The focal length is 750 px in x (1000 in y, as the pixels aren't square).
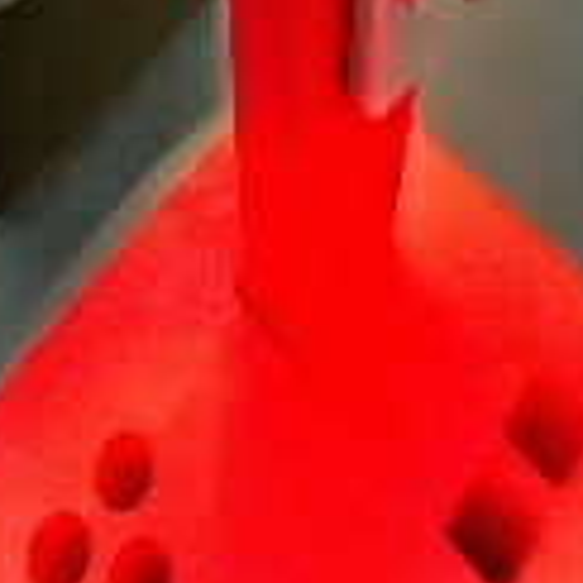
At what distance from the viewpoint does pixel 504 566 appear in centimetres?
20.0

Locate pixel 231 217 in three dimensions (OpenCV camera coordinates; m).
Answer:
(-0.017, -0.016, 0.214)

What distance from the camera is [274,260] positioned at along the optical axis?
7.07 inches

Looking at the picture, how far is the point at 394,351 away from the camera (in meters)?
0.198

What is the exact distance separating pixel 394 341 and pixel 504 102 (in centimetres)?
12.3

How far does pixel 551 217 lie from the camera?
0.883 ft

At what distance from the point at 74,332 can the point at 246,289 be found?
47mm

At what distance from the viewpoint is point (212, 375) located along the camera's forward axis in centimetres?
19.7

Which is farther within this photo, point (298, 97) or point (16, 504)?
point (16, 504)

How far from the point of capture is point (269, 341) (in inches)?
7.86

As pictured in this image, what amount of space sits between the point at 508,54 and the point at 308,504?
0.582 ft

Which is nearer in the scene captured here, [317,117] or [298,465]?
[317,117]

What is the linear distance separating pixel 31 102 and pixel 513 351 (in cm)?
17.3

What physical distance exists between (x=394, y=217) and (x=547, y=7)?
0.157 m

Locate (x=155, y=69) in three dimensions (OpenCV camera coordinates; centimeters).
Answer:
(-5.5, -6.7, 29.7)

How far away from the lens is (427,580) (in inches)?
6.98

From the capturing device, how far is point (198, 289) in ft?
0.674

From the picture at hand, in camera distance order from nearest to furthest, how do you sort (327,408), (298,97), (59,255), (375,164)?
(298,97)
(375,164)
(327,408)
(59,255)

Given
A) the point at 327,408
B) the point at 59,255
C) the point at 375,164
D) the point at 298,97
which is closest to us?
the point at 298,97

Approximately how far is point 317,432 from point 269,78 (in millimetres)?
74

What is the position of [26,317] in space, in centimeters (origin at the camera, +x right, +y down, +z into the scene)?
(-9.1, 0.6, 25.9)

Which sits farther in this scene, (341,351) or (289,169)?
(341,351)

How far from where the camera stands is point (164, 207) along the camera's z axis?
0.216 m
